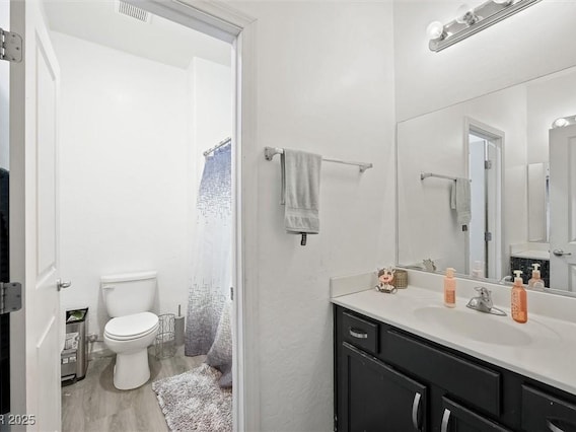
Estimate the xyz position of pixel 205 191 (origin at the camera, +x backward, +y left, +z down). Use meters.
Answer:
(-2.51, 0.71, -0.22)

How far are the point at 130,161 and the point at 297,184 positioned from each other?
2.01 metres

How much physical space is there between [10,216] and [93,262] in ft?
6.12

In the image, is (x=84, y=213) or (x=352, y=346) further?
(x=84, y=213)

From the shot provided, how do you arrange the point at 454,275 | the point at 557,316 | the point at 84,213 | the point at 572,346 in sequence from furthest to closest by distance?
the point at 84,213 → the point at 454,275 → the point at 557,316 → the point at 572,346

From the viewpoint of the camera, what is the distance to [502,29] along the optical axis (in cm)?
132

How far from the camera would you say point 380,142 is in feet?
5.63

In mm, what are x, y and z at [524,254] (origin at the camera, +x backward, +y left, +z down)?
(-1251, -1094, 175)

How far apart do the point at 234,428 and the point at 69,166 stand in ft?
7.67

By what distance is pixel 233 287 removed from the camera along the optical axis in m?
1.30

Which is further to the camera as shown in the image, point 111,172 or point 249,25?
point 111,172

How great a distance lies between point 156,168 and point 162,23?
3.90 ft

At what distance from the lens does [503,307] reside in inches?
50.4

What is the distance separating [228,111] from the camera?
9.10 ft

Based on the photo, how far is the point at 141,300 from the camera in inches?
99.6

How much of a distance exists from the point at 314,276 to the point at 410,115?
1145 millimetres

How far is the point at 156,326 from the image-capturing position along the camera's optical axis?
7.22 feet

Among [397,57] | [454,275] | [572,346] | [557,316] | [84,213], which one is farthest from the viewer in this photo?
[84,213]

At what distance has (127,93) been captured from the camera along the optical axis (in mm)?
2641

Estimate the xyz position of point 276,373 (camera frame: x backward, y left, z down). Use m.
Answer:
(-1.32, 0.05, 0.73)

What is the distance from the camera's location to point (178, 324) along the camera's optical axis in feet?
8.86

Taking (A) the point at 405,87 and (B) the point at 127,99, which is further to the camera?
(B) the point at 127,99

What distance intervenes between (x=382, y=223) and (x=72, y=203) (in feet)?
8.07
